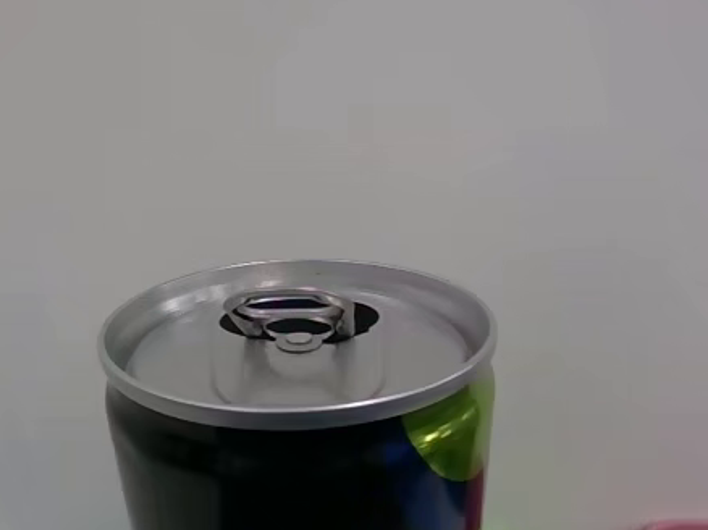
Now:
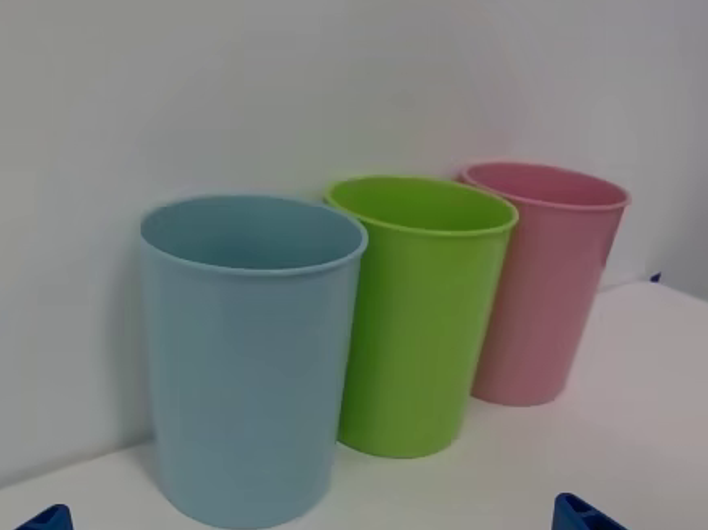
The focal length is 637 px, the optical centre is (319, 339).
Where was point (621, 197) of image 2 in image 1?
out of view
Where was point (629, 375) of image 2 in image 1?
out of view
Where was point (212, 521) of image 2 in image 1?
out of view
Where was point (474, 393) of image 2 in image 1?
out of view
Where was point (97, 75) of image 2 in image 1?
[44, 380]
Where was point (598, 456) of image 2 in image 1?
out of view
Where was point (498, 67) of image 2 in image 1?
out of view
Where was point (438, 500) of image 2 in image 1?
out of view
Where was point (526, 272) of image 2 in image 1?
out of view
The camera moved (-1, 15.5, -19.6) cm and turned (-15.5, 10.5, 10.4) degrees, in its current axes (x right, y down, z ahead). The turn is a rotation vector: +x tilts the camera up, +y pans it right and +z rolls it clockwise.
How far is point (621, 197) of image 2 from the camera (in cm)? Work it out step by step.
Match in image 1: out of view, so can't triangulate
Estimated depth ≈ 62.5 cm
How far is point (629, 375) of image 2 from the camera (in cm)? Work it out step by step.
Match in image 1: out of view, so can't triangulate
Estimated depth ≈ 76.2 cm
